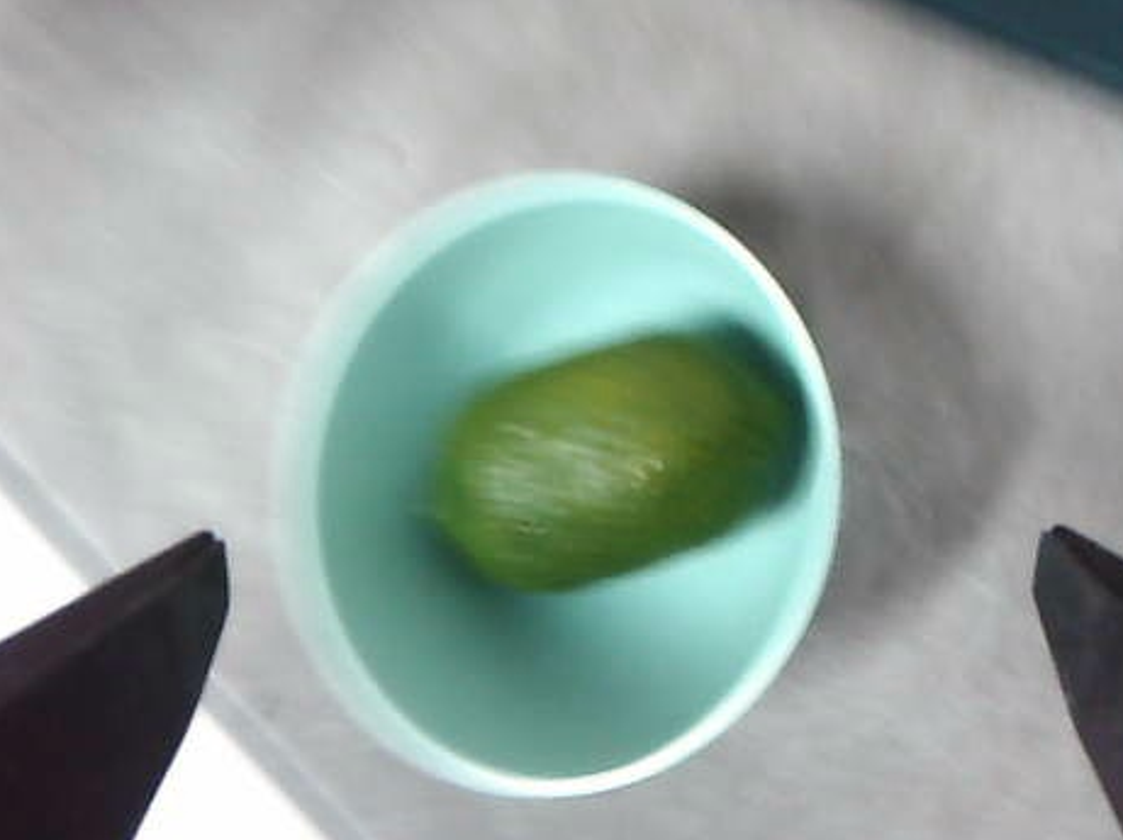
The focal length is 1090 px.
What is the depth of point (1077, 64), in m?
0.247
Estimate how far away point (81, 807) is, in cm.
9.7
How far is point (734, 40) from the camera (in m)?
0.286
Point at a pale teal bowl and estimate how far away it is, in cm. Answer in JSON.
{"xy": [624, 675], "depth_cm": 23.9}
